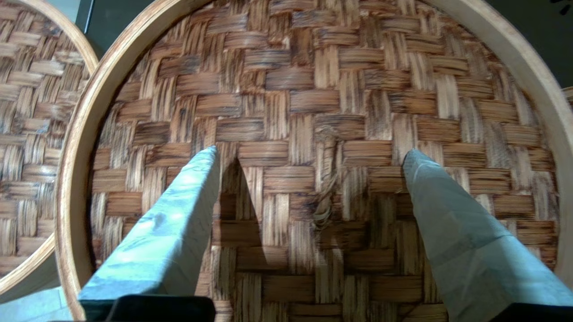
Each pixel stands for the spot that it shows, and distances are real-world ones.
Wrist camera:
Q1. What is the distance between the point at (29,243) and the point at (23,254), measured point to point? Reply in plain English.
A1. From the point at (29,243) to the point at (23,254) it is 8 millimetres.

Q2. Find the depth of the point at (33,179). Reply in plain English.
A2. The range from the camera to the point at (33,179) is 213 millimetres.

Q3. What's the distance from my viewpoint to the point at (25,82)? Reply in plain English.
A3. The distance from the camera to the point at (25,82) is 221 millimetres.

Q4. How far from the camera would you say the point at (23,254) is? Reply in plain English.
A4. Relative to the camera, the point at (23,254) sits at a depth of 206 millimetres.

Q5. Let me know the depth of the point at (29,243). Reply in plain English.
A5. From the lens, the point at (29,243) is about 207 millimetres away.

